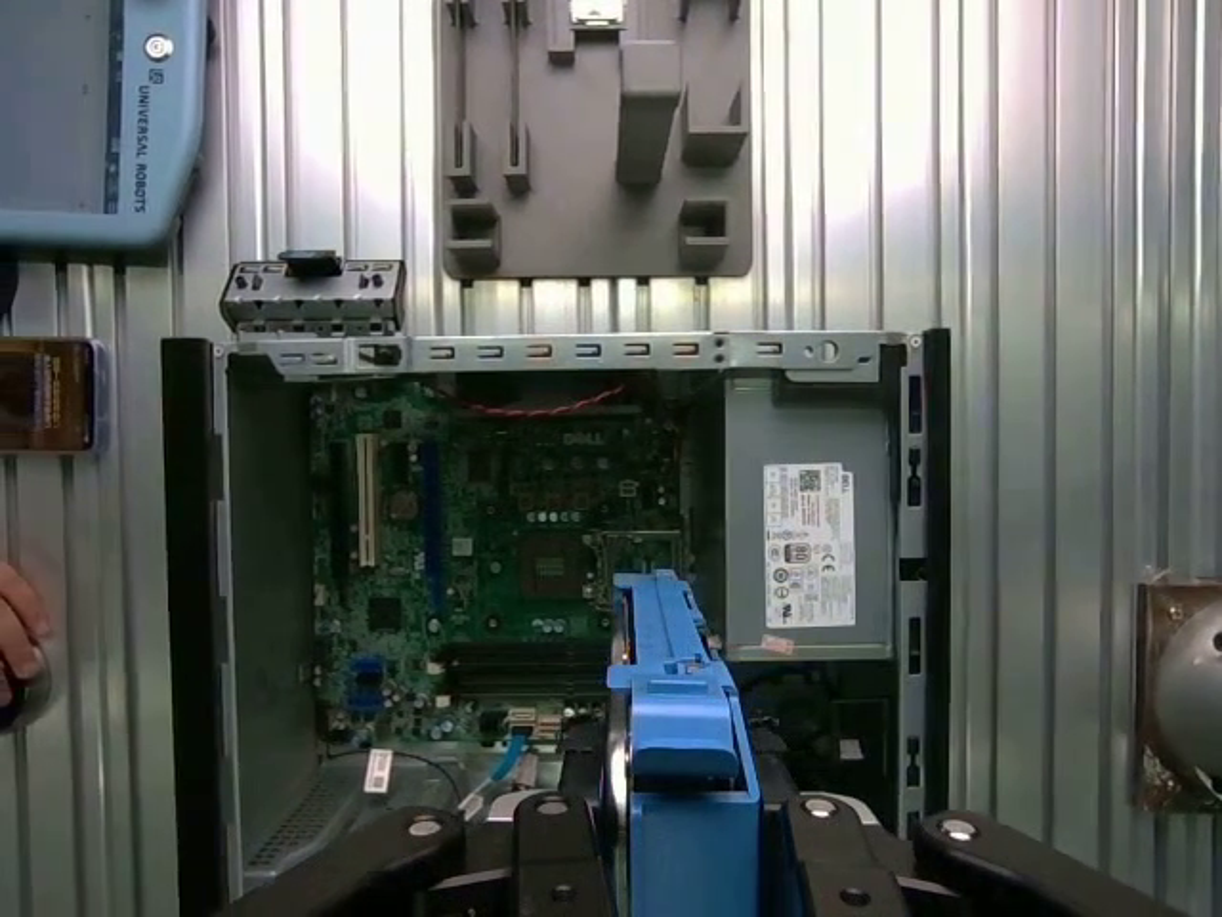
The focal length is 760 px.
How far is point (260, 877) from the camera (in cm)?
37.6
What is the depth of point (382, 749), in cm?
45.7
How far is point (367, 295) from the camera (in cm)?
37.8
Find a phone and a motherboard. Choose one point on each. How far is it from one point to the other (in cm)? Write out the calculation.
Phone: pixel (48, 373), depth ≈ 49.7 cm
Motherboard: pixel (478, 526), depth ≈ 49.5 cm
Offset in the image plane ≈ 30.4 cm
Depth offset = 49.7 − 49.5 = 0.2 cm
Straight-line distance = √(offset in the image plane² + depth offset²) = √(30.4² + 0.2²) = 30.4 cm
